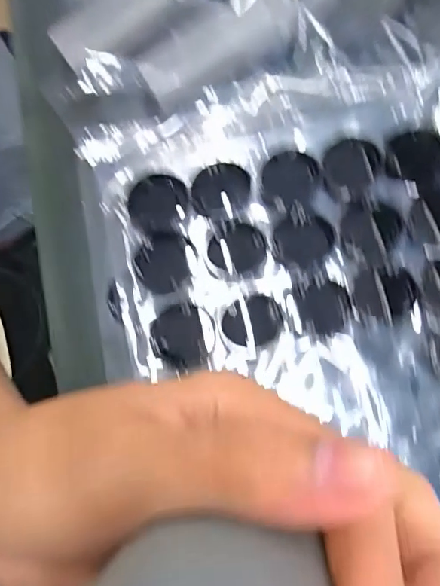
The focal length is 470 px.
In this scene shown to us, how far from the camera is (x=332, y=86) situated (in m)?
0.263

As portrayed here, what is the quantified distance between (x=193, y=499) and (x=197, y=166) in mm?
179

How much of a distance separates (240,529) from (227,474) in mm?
12

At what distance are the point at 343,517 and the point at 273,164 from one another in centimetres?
18.1

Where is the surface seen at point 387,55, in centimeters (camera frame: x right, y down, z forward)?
(9.0, -12.8, 25.3)

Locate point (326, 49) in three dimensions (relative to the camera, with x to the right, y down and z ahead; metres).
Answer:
(0.055, -0.125, 0.241)

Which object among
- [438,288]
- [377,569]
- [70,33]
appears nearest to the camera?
[377,569]

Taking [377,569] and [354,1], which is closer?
[377,569]

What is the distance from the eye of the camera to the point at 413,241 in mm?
227

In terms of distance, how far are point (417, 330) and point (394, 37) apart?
15.3 centimetres

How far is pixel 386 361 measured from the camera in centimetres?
21.5

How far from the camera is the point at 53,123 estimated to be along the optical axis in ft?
0.917

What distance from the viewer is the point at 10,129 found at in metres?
0.581

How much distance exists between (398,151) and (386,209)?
1.26 inches

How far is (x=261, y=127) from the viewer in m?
0.246

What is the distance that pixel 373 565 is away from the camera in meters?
0.082

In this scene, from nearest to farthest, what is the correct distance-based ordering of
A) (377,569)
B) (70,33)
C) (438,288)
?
(377,569), (438,288), (70,33)

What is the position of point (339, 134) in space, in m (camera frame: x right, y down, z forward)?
(0.060, -0.080, 0.237)

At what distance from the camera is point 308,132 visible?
238 mm

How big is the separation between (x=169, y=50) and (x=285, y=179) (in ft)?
0.318

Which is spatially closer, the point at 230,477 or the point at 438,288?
the point at 230,477

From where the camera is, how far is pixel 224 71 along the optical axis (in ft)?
0.832

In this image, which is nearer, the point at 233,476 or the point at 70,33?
the point at 233,476
